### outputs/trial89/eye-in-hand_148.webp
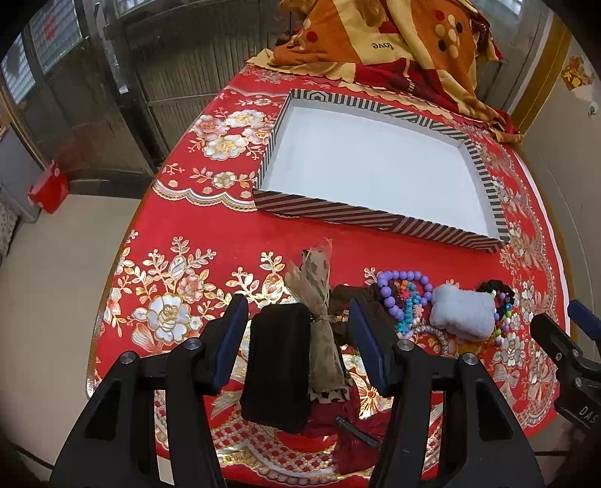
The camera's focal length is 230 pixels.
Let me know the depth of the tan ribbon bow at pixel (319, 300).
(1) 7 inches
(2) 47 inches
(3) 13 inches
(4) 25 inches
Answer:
1
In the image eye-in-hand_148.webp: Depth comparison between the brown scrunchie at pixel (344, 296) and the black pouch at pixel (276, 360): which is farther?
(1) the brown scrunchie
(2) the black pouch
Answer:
1
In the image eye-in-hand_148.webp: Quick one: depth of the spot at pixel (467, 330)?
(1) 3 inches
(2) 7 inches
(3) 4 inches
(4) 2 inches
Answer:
2
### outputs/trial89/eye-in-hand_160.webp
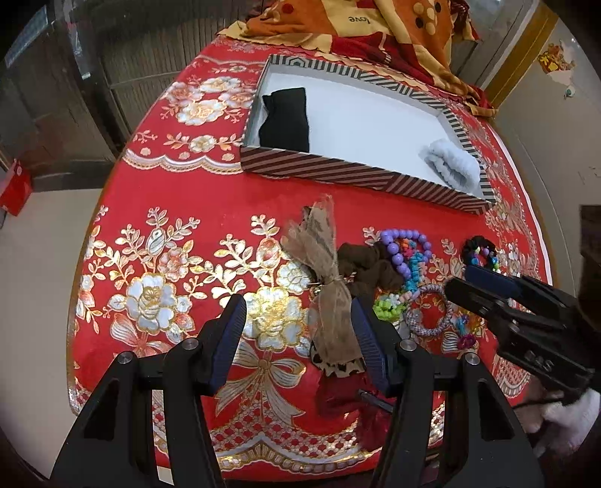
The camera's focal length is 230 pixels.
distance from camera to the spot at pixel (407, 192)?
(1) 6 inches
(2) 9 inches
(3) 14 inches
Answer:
2
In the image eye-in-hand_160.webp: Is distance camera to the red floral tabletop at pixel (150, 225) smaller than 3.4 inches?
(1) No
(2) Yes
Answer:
1
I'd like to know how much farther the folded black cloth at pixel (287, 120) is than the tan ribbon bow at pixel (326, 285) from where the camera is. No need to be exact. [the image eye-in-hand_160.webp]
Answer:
2 inches.
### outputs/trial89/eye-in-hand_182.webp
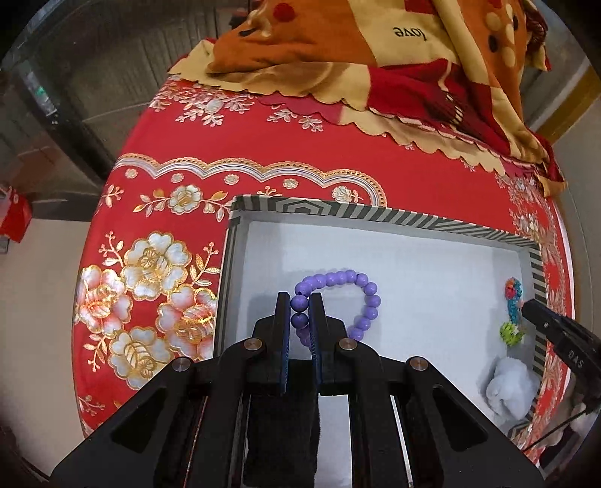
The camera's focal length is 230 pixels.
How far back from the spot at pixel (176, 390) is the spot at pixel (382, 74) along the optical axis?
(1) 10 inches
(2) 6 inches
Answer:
2
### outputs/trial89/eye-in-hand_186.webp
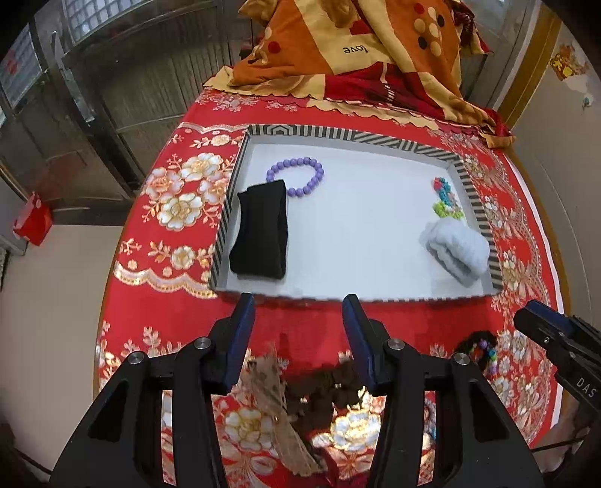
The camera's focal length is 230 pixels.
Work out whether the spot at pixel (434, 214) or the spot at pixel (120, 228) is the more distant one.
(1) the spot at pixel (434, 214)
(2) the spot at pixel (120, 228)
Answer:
2
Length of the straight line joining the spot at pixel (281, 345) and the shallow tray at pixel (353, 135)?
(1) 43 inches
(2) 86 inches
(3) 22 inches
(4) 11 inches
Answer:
4
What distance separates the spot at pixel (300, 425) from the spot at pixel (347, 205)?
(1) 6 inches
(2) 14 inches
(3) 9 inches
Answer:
3
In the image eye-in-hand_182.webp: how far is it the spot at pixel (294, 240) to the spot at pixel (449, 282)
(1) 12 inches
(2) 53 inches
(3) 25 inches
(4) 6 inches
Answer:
4
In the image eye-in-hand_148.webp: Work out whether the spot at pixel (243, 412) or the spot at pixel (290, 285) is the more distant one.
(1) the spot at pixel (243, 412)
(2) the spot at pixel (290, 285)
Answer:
2
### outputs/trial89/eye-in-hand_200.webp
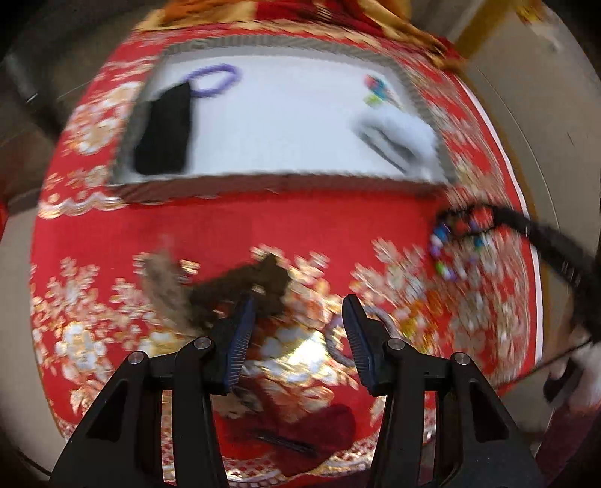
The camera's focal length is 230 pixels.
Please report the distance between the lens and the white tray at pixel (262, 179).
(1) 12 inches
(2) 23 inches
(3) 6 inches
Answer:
3
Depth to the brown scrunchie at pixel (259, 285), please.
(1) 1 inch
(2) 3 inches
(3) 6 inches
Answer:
3
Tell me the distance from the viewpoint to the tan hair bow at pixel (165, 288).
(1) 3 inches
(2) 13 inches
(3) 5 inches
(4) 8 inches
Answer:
3
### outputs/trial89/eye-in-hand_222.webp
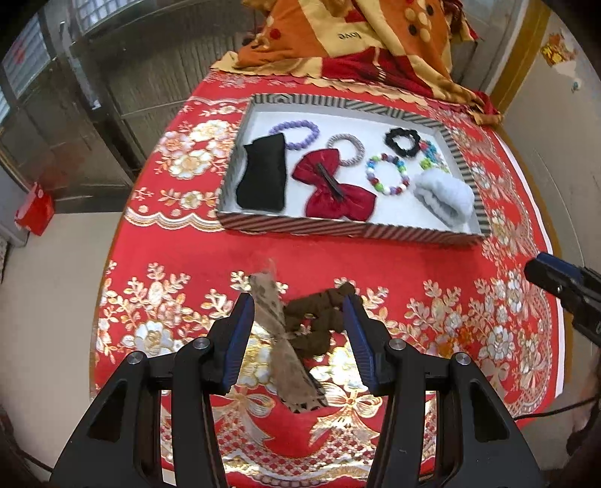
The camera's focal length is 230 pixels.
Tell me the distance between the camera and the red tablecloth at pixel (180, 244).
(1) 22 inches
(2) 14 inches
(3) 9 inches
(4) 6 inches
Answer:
3
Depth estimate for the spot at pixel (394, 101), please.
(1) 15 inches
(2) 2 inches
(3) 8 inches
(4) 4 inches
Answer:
1
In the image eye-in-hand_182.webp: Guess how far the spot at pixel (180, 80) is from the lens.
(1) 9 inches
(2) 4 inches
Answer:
1
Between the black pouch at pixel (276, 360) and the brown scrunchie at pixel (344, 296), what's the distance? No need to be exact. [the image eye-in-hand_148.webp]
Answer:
3 inches.
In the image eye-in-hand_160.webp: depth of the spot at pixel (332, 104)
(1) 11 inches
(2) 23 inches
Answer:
1
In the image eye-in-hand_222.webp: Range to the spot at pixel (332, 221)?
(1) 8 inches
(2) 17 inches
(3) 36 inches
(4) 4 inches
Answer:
1
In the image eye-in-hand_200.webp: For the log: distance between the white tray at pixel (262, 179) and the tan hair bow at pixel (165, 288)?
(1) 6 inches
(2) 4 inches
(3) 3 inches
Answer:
2
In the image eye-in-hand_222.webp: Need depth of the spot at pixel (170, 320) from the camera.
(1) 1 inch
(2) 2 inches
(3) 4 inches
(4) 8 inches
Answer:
4
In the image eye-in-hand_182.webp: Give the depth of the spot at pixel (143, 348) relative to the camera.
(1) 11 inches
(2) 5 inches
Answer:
2
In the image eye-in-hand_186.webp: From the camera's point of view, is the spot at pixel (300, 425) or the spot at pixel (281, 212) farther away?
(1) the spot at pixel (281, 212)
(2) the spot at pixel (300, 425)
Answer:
1
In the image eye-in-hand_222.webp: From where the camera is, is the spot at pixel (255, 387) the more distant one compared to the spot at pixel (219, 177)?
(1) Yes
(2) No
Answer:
2
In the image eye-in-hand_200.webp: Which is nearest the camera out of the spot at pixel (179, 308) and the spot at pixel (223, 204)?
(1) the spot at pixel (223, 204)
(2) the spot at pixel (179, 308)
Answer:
2
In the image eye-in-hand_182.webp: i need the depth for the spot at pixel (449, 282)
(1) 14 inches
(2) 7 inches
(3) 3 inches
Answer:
2
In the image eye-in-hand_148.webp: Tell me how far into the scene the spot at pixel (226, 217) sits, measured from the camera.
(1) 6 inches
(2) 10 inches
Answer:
2
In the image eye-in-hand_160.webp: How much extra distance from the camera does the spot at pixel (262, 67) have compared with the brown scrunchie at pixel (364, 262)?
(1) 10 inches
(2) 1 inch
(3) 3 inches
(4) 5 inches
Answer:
4
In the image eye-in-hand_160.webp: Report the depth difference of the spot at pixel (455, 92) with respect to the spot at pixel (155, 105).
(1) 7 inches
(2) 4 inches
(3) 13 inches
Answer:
1
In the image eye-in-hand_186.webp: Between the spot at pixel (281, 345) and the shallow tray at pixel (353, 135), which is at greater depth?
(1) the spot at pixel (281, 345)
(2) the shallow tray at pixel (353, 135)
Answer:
2
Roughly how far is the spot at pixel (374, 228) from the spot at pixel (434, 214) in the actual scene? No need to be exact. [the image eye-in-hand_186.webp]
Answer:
4 inches.
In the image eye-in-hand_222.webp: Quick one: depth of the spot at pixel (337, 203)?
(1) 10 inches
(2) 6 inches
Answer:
1
